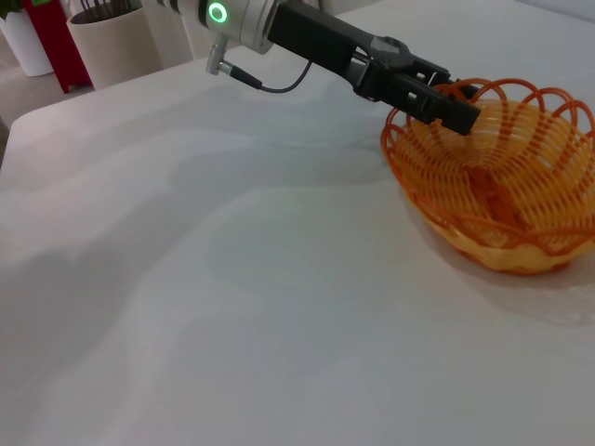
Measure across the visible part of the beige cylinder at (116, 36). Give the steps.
Physical size ≈ 25.3 cm
Edge pixels: (78, 50), (148, 25)
Size in pixels = √((148 − 78)² + (50 − 25)²) = 74 px
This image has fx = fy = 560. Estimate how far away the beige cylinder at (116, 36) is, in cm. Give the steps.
Depth = focal length × physical size ÷ size in pixels = 560 × 25.3 ÷ 74 = 191.5 cm
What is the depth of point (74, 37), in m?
1.863
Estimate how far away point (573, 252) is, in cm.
27.7
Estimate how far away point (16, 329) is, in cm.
35.7
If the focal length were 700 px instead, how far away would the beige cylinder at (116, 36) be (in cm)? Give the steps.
Depth = focal length × physical size ÷ size in pixels = 700 × 25.3 ÷ 74 = 239.3 cm
